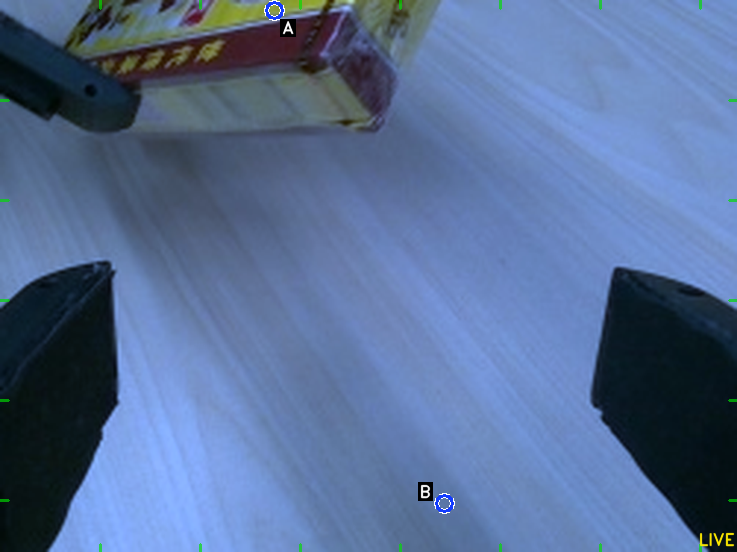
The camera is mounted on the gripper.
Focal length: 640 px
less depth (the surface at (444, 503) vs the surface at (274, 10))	the surface at (274, 10)
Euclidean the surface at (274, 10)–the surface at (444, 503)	127 millimetres
